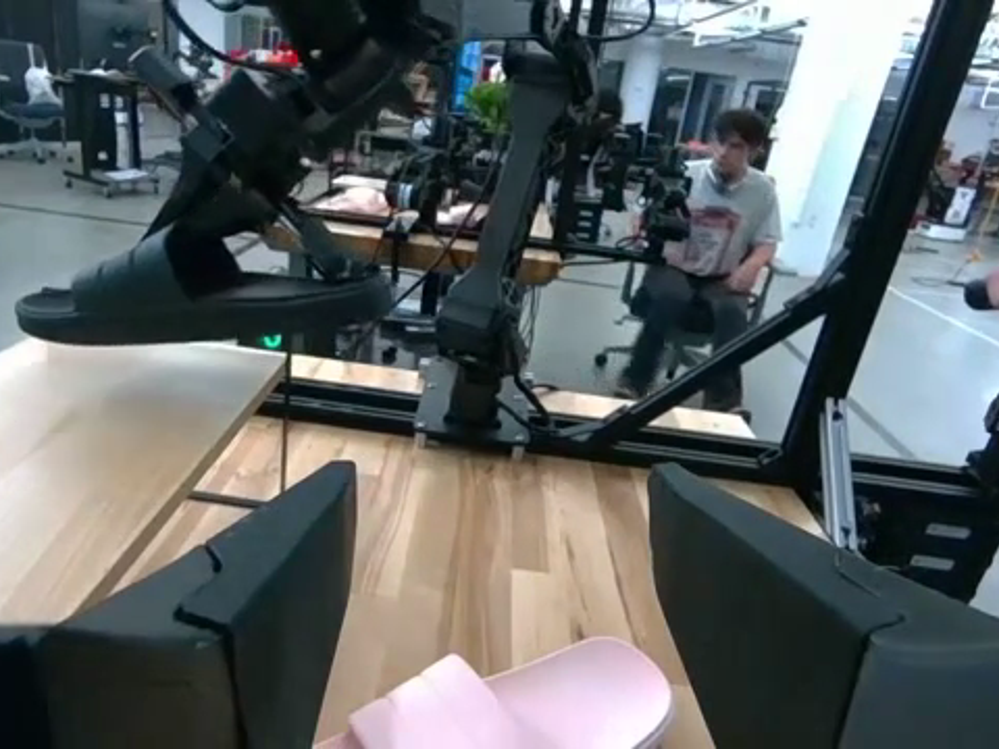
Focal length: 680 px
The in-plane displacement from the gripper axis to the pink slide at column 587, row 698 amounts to 73 millimetres to the right and 270 millimetres down.
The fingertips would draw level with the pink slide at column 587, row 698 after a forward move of 226 millimetres.
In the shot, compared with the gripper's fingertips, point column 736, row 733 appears lower.
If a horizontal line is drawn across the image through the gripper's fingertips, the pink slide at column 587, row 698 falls below it.
